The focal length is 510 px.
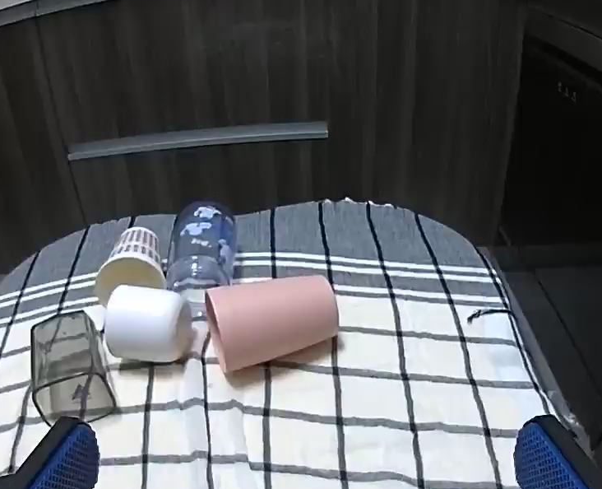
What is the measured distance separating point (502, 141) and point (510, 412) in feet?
2.74

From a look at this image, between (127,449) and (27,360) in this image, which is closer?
(127,449)

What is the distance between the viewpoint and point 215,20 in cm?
92.6

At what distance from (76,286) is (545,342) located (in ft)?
2.82

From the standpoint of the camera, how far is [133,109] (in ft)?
3.35

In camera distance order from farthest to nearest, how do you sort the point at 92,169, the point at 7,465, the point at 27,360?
the point at 92,169 > the point at 27,360 > the point at 7,465

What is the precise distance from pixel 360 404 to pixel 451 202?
852mm

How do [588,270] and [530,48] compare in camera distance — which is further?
[530,48]

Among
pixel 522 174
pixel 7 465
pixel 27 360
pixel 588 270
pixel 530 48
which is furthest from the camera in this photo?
pixel 522 174

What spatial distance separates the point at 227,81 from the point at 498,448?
34.16 inches

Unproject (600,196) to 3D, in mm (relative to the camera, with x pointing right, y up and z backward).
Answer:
(471, 82, -699)

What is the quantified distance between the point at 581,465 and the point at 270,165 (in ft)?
3.46

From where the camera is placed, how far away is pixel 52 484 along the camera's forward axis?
8.4cm

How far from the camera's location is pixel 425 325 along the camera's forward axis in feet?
1.55

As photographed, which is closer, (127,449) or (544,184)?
(127,449)

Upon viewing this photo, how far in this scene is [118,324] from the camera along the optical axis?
0.42 metres

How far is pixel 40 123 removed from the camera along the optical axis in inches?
40.24

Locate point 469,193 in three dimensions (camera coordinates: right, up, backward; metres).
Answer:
(0.396, 0.122, -1.150)

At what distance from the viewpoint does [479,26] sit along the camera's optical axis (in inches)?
36.58

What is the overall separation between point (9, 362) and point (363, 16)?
2.796 feet

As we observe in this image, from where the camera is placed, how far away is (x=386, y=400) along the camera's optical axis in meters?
0.41

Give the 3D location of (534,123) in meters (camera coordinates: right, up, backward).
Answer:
(0.463, 0.247, -0.919)

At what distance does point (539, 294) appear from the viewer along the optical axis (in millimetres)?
963
